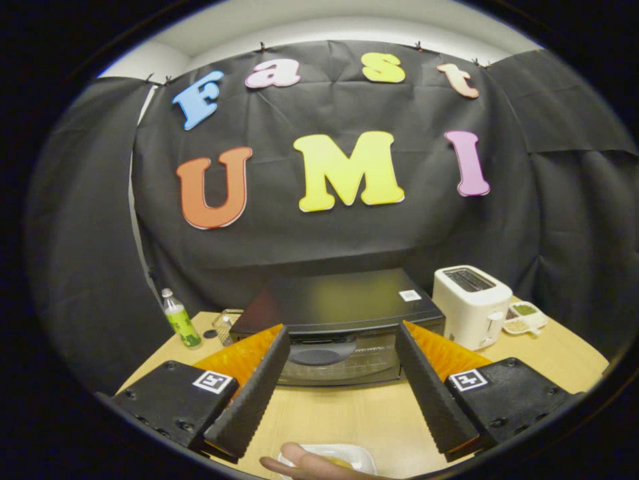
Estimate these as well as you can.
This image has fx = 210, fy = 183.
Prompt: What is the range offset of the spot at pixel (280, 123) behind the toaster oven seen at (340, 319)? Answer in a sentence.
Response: It's 36.9 cm deeper.

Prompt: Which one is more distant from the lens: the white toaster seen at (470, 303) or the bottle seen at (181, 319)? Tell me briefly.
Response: The bottle, by depth.

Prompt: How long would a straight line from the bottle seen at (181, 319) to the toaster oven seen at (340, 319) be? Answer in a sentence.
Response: I'd say 41.9 cm.

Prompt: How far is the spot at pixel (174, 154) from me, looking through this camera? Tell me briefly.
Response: Close to 65.1 cm.

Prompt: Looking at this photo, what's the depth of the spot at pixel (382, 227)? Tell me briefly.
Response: Maybe 65.9 cm.

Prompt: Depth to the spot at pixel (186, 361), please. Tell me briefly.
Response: 37.9 cm, roughly.

